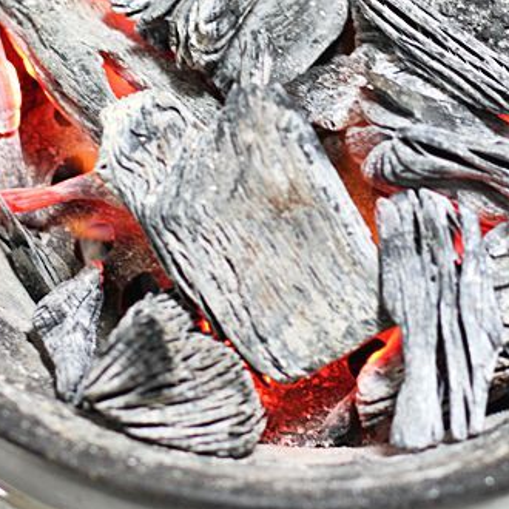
Side to side, the width of the black charred wood located at <249, 225> is about 0.047 m.
The camera is separated from the black charred wood located at <249, 225> by 0.468 m.
